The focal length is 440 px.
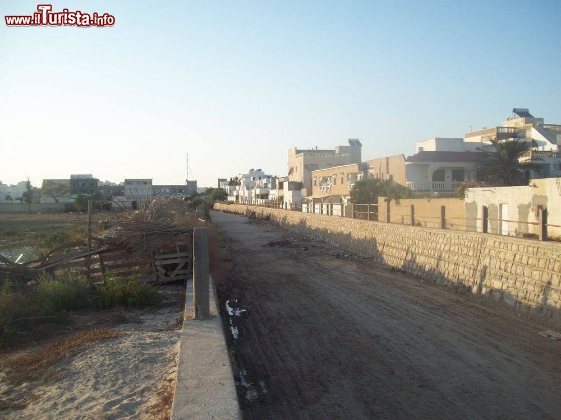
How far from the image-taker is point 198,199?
52.4 meters

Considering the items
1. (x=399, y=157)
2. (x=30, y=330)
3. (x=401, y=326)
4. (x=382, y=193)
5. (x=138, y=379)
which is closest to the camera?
(x=138, y=379)

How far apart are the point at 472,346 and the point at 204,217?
3241 cm

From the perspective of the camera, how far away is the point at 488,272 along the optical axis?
36.2 ft

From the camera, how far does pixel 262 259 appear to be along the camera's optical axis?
2047 centimetres

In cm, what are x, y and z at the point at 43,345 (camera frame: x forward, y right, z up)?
(645, -348, -200)

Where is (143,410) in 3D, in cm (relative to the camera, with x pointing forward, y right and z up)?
(441, -138, -202)

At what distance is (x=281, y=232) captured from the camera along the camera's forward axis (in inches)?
1426

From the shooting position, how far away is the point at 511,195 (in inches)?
717

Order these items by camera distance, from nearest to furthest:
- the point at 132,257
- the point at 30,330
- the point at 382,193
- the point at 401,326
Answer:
the point at 30,330 < the point at 401,326 < the point at 132,257 < the point at 382,193

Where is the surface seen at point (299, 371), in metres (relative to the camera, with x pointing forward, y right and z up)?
(6.44, 0.28, -2.37)

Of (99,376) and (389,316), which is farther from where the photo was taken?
(389,316)

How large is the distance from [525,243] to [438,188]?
24.2 metres

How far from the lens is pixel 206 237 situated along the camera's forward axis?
753 cm

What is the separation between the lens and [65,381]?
5.14 m

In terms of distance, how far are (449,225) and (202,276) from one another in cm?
1570

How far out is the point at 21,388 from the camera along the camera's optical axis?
5.00 meters

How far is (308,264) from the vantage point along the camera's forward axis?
59.3ft

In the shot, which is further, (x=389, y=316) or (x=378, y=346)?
(x=389, y=316)

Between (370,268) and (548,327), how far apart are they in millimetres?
8404

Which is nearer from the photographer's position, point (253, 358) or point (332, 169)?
point (253, 358)

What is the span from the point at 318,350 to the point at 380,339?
1.29m

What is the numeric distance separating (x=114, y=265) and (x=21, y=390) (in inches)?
223
